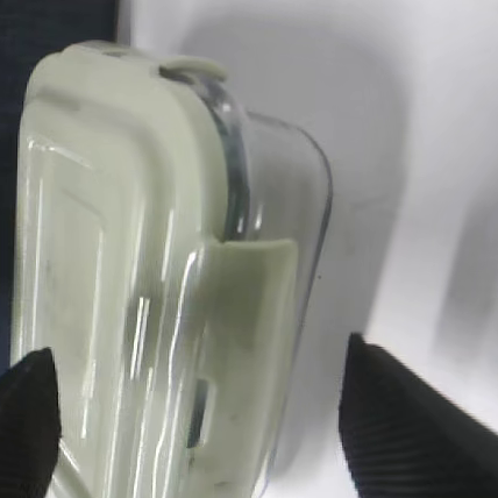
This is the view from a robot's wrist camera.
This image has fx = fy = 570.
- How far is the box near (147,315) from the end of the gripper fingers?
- About 2cm straight-line.
